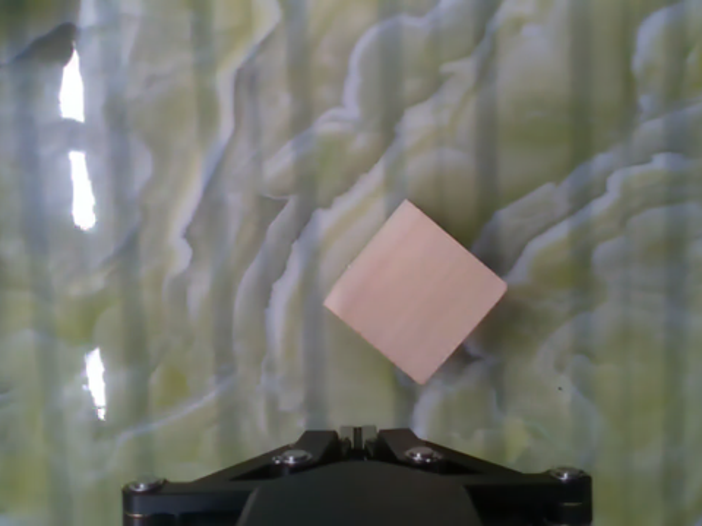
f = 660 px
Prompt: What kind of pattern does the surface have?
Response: Green and white marble-like swirls

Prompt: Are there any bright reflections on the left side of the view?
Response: Yes, there are bright white reflections on the left side.

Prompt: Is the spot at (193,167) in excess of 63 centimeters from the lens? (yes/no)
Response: No

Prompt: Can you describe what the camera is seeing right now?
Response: A light tan block with a square face sits at an angle on a glossy, marble-look surface. The black gripper reaches in from the bottom edge of the view, and bright reflections show on the left.

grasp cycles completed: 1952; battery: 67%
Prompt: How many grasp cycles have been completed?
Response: 1952 grasp cycles have been completed.

